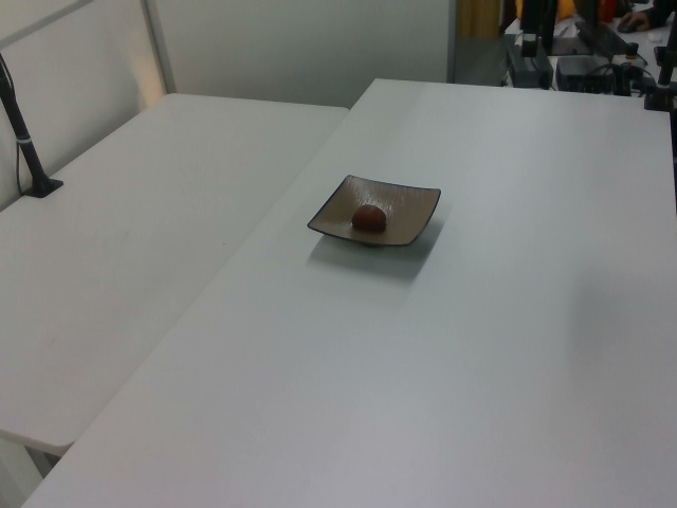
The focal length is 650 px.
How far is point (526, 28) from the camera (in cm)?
89.6
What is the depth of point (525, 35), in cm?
92.0
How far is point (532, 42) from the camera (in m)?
0.922
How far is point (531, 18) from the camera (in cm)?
99.8
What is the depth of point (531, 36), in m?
0.917
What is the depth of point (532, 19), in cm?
99.9
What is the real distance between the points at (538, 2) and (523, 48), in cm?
7.1
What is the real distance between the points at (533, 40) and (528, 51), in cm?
1.6
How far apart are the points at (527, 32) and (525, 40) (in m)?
0.013
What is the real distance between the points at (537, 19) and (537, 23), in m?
0.006
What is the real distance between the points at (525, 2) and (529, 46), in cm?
6.6
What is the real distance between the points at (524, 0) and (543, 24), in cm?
13.4
